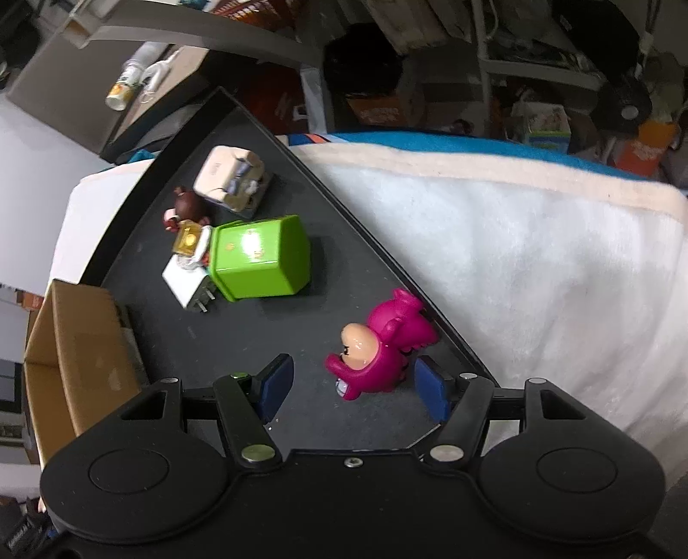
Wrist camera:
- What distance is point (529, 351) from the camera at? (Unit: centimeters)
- approx. 14.7 cm
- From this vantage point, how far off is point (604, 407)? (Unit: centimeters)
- approx. 12.2 cm
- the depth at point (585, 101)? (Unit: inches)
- approx. 15.5 in
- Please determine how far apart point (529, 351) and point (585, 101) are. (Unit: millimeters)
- approx. 555 mm
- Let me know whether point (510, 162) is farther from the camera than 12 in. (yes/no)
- no
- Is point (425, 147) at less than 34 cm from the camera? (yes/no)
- yes
